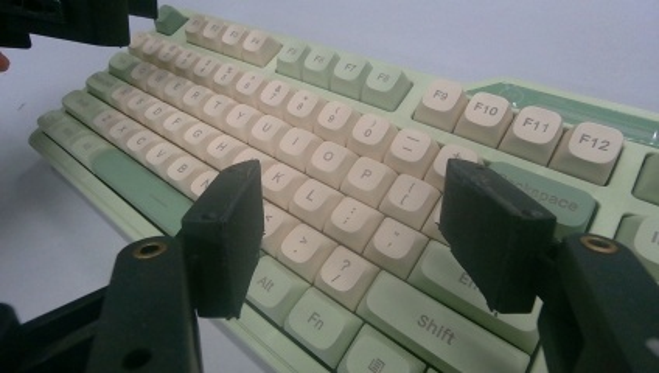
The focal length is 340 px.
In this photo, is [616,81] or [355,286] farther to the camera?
[616,81]

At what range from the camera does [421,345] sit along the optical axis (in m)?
0.10

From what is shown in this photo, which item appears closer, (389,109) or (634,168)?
(634,168)

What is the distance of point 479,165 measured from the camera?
0.316 ft

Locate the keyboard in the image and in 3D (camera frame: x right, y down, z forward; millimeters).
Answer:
(342, 140), at (6, -20, 150)

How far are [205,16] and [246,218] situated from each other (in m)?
0.19

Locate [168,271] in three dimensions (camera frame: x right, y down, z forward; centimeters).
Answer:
(-2.9, 1.5, 6.1)

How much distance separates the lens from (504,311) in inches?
2.96

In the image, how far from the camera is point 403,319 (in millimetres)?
104

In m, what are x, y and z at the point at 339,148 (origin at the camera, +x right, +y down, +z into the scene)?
(0.005, -0.016, 0.144)

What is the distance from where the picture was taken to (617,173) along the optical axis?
11.6 centimetres

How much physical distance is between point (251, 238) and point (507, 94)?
124mm

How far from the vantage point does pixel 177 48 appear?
8.33 inches

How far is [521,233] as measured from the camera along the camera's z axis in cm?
6.9

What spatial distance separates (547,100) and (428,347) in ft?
0.36

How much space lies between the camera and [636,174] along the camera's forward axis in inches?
4.48

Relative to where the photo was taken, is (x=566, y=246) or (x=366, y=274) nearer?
(x=566, y=246)

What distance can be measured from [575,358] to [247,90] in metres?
0.17
